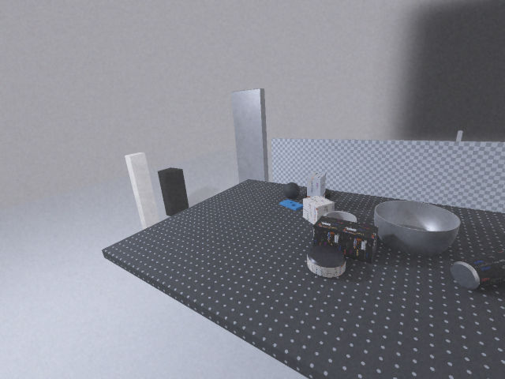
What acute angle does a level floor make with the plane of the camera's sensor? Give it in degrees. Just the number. 71
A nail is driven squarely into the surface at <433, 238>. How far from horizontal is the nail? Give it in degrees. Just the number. 3
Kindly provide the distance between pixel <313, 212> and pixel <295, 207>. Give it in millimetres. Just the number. 133
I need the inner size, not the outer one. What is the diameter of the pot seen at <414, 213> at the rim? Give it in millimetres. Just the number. 179
